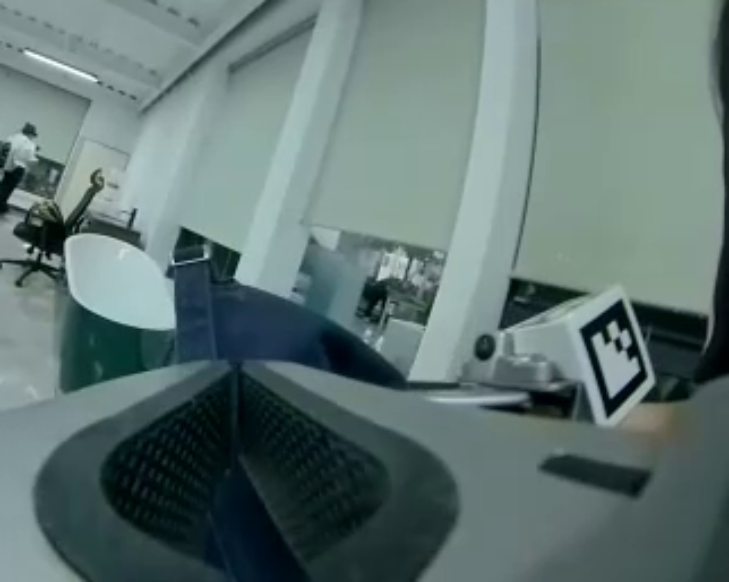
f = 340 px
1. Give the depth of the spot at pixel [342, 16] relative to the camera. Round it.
~56in.
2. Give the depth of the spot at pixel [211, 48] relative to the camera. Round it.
~100in.
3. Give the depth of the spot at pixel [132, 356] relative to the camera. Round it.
~53in.
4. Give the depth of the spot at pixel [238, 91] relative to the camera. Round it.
~98in.
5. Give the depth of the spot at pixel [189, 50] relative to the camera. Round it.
~104in.
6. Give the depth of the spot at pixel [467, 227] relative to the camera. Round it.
~35in.
